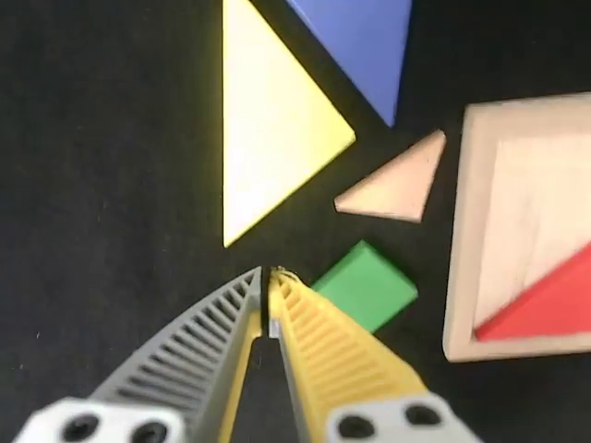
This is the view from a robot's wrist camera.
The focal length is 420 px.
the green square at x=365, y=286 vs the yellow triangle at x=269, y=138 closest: the yellow triangle
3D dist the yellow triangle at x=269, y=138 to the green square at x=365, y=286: 7.8 cm
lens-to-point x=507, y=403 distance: 22.7 cm
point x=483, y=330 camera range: 19.8 cm
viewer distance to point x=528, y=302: 18.7 cm
